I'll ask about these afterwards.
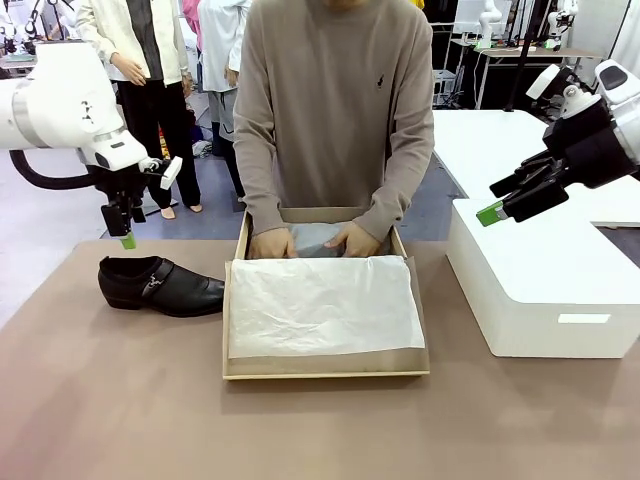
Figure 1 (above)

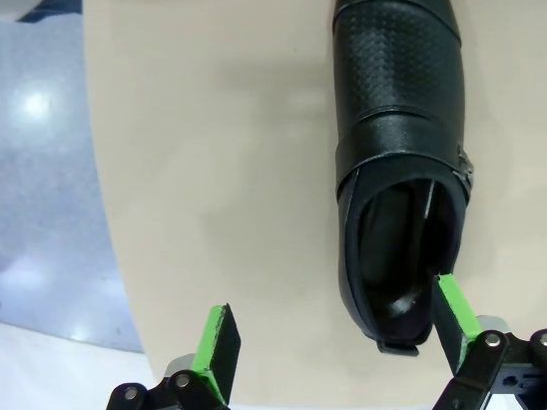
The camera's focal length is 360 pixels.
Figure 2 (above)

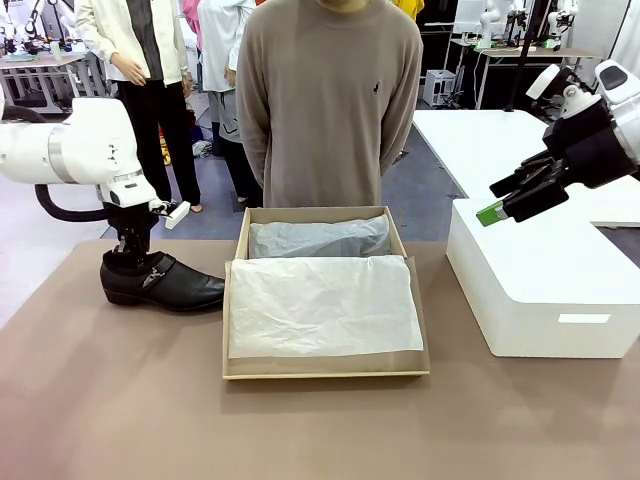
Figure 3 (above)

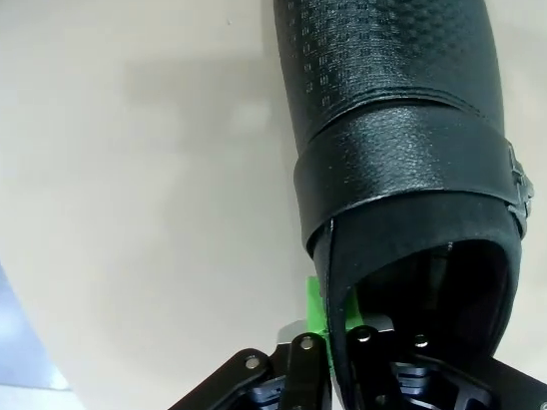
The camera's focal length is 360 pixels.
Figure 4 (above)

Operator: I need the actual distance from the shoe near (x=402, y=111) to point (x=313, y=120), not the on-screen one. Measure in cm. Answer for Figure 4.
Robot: About 2.7 cm.
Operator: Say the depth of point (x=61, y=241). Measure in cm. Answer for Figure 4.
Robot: About 18.1 cm.
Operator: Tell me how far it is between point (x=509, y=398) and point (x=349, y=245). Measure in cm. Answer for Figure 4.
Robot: About 6.0 cm.
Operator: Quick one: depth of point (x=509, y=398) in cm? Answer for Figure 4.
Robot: About 6.8 cm.
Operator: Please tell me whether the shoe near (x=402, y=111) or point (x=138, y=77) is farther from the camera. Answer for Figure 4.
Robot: Point (x=138, y=77).
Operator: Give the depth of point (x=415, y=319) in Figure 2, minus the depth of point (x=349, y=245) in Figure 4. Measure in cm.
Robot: 12.4 cm.
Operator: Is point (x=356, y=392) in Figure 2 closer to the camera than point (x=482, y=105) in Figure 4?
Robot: No.
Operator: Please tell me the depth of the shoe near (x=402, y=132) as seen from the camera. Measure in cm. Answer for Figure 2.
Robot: About 16.6 cm.
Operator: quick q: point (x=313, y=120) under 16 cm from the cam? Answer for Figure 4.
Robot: Yes.
